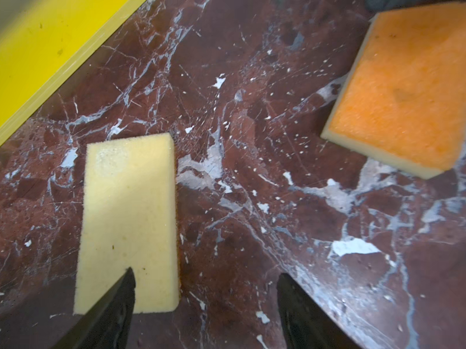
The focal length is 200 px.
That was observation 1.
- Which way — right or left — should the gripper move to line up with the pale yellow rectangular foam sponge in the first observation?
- left
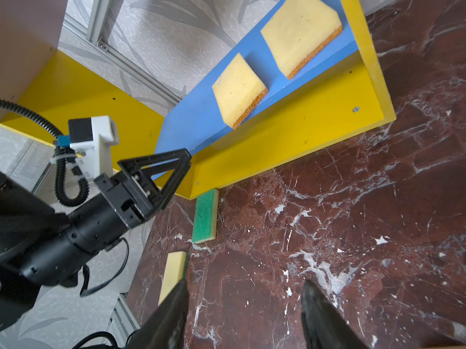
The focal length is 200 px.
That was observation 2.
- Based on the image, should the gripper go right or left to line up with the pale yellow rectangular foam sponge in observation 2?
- right
